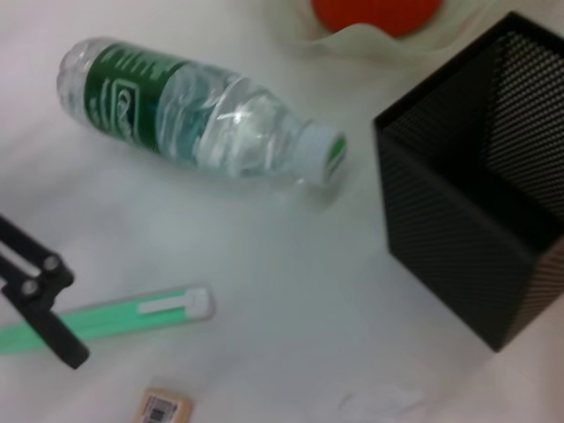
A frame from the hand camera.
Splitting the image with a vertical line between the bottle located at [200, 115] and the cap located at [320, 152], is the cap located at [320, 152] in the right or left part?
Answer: Right
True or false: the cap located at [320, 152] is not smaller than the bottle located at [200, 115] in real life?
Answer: False
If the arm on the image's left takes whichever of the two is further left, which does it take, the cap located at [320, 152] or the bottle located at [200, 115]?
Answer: The bottle
